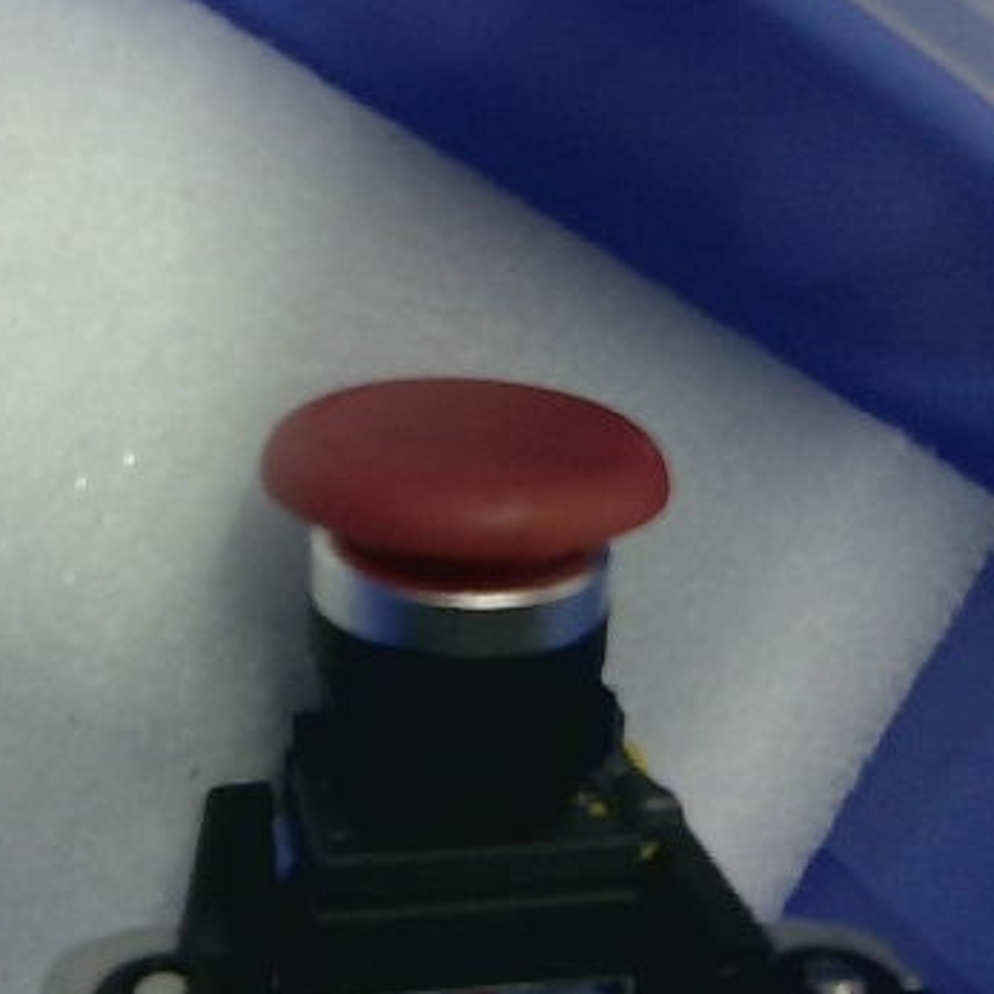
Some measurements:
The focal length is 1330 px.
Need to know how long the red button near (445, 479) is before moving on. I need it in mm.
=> 39 mm
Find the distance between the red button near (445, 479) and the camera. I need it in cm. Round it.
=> 12 cm
